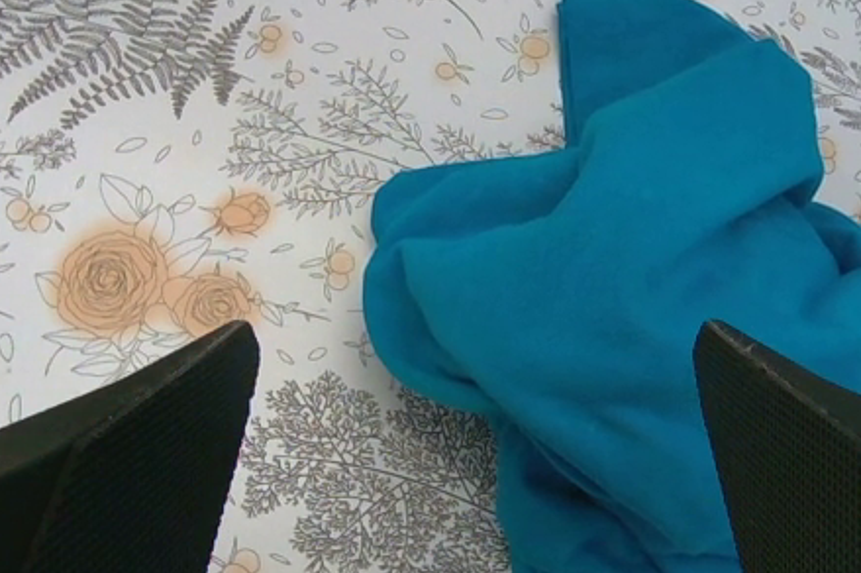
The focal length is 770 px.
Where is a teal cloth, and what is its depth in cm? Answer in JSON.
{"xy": [544, 289], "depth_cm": 21.2}
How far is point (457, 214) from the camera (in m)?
0.265
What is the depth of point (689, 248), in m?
0.213
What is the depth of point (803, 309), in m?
0.227
